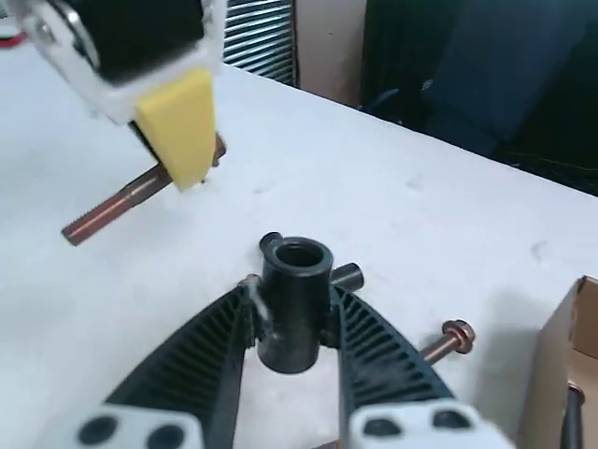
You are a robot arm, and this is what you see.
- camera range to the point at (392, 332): 105 mm
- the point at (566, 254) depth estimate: 325 mm
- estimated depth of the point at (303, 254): 127 mm
